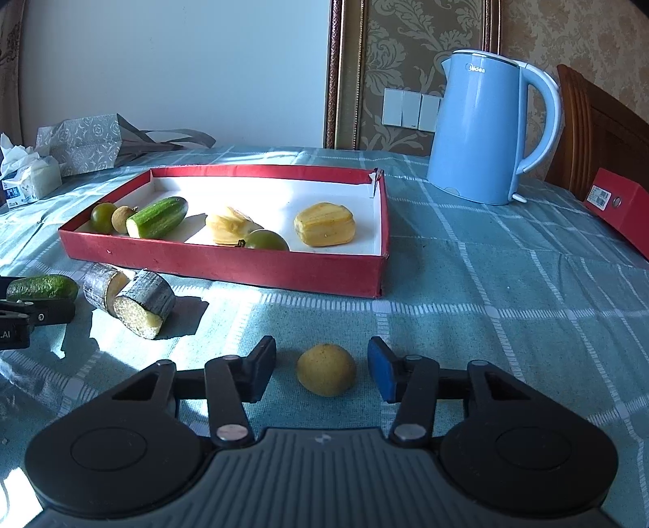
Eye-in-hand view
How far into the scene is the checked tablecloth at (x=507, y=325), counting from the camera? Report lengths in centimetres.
19.2

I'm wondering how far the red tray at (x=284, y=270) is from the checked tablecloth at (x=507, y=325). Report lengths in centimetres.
16.8

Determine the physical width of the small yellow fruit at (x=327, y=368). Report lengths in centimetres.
3.0

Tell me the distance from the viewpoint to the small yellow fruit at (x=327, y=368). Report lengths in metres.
0.139

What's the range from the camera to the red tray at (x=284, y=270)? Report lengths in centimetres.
20.3

